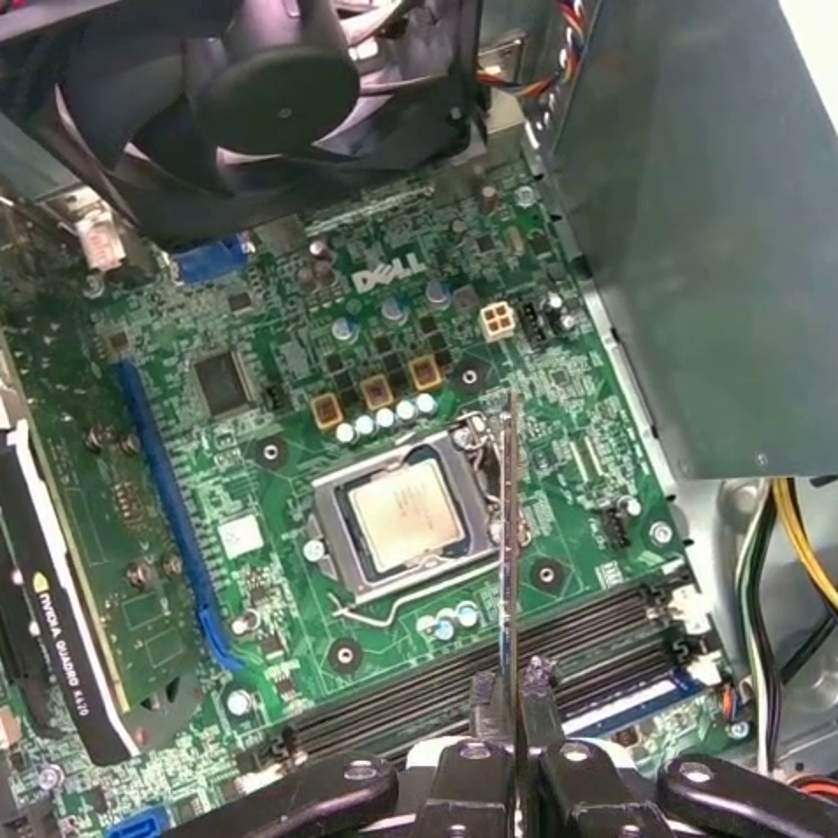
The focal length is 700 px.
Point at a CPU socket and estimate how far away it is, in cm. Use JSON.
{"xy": [410, 519], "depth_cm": 23.8}
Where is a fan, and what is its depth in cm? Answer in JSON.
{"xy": [296, 86], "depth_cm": 15.0}
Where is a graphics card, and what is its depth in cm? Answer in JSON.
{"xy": [32, 564], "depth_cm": 17.0}
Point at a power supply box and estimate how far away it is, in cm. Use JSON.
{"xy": [787, 227], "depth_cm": 13.7}
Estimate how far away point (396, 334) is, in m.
0.251
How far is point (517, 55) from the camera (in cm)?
22.1
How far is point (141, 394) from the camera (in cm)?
24.0
